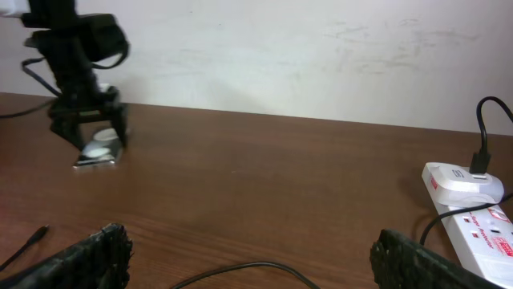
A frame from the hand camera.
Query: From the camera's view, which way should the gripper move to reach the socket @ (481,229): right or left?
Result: right
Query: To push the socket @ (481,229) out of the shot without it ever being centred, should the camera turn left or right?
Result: left
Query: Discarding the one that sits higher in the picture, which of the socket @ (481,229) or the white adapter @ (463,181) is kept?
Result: the socket
